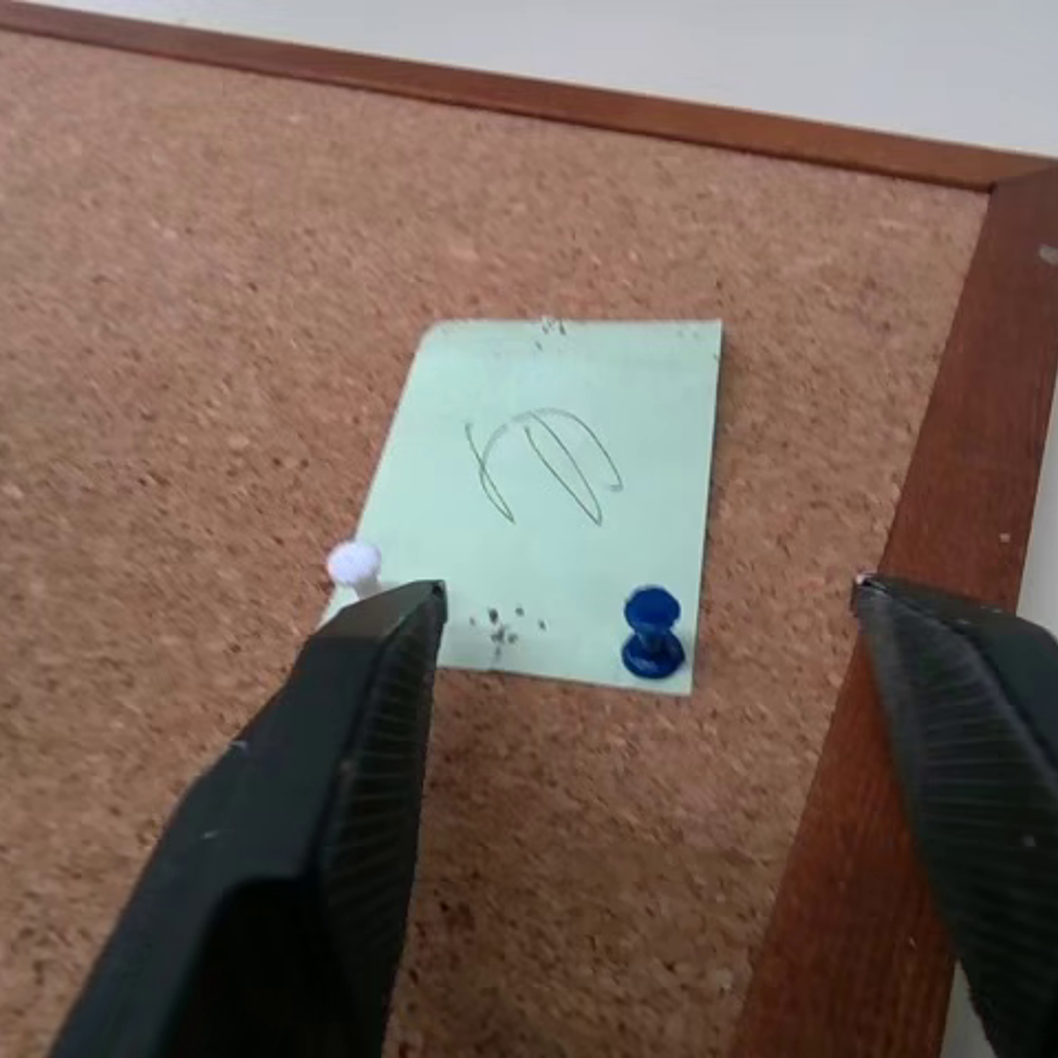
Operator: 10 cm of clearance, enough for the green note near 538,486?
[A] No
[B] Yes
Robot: [B]
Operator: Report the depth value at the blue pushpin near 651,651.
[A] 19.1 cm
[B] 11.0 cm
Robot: [B]
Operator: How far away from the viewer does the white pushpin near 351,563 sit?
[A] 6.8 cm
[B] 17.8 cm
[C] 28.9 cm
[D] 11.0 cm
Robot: [D]
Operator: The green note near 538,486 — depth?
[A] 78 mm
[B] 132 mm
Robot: [B]
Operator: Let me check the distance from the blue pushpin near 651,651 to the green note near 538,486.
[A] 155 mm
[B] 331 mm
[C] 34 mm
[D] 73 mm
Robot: [C]
